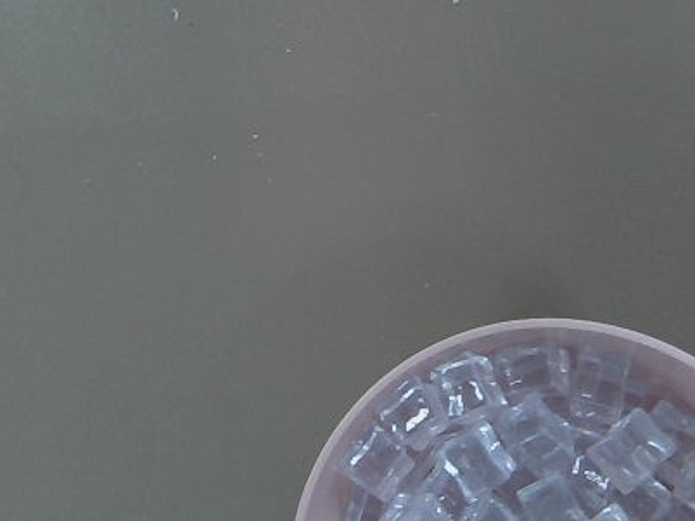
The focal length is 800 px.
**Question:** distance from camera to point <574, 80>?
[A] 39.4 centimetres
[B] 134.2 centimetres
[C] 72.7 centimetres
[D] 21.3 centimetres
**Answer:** A

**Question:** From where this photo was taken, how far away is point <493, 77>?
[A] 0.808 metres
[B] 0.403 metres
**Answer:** B

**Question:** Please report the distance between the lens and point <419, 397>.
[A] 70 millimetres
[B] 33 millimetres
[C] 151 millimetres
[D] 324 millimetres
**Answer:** D

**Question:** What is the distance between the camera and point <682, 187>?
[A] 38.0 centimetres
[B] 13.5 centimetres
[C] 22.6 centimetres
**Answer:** A

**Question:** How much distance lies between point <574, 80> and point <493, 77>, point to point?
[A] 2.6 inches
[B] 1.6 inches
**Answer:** B

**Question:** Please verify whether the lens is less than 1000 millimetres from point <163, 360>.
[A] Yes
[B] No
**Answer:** A

